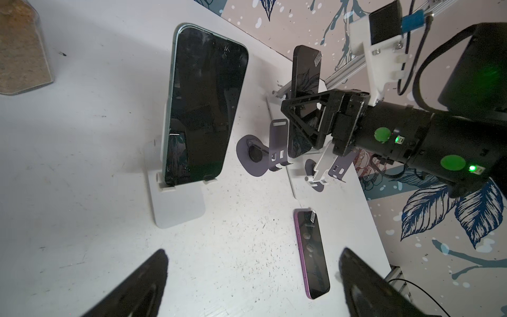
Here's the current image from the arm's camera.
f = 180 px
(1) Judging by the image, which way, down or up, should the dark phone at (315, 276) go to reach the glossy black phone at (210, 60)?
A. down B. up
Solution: B
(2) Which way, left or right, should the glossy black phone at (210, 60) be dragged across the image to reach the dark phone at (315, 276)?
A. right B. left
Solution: A
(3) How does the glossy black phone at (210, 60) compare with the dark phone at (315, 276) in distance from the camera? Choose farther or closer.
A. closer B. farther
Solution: A
